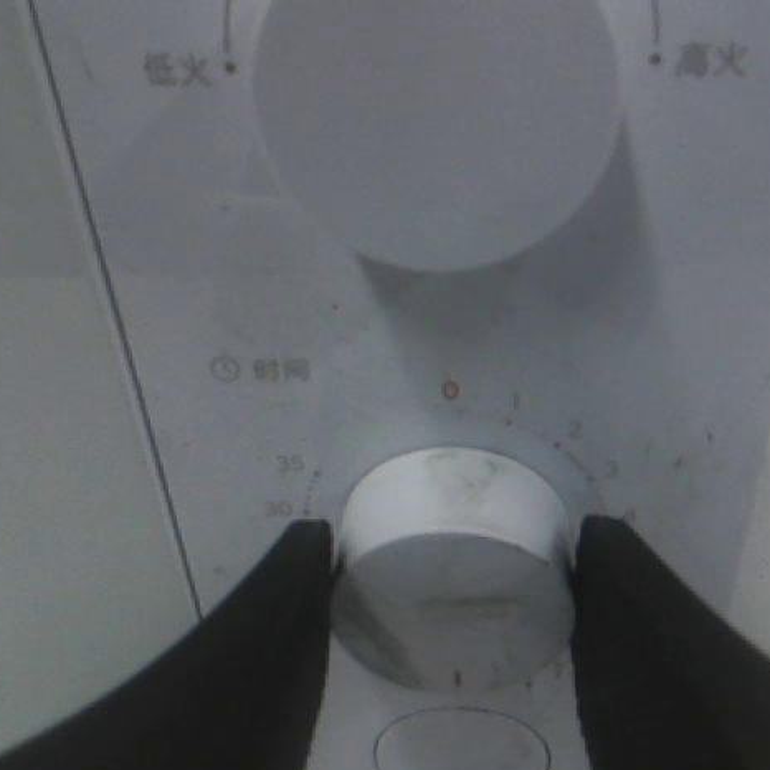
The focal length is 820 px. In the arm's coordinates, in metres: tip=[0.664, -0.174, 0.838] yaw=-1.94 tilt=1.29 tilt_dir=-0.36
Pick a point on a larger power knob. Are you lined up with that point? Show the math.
Larger power knob: at (438, 124)
Spot straight below the gripper: (452, 578)
Gap right in the picture ≈ -0.002 m
Gap up in the picture ≈ 0.005 m
Picture right, in the arm's axes = (cos(yaw), sin(yaw)) = (cos(-1.94), sin(-1.94)) = (-0.361, -0.933)
Picture up, in the arm's axes = (-sin(yaw), cos(yaw)) = (0.933, -0.361)
Move = gap right * picture right + gap up * picture up = -0.002 * (-0.361, -0.933) + 0.005 * (0.933, -0.361) = (0.005, 0.000) m
New position = tip + move = (0.664, -0.174) + (0.005, 0.000) = (0.669, -0.174) m
Distance to move = sqrt(0.005^2 + 0.000^2) = 0.005 m
Lined up (within 0.02 m)? 0.005 < 0.02, so yes
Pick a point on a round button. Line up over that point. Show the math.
Round button: at (460, 759)
Spot straight below the gripper: (452, 578)
Gap right in the picture ≈ 0.002 m
Gap up in the picture ≈ 0.009 m (as if seen from straight overhead; perspective puts the point's pixel below the landing spot)
Picture right, in the arm's axes = (cos(yaw), sin(yaw)) = (cos(-1.94), sin(-1.94)) = (-0.361, -0.933)
Picture up, in the arm's axes = (-sin(yaw), cos(yaw)) = (0.933, -0.361)
Move = gap right * picture right + gap up * picture up = 0.002 * (-0.361, -0.933) + 0.009 * (0.933, -0.361) = (0.008, -0.005) m
New position = tip + move = (0.664, -0.174) + (0.008, -0.005) = (0.672, -0.179) m
Distance to move = sqrt(0.008^2 + (-0.005)^2) = 0.009 m
Already lined up (within 0.02 m)? 0.009 < 0.02, so yes
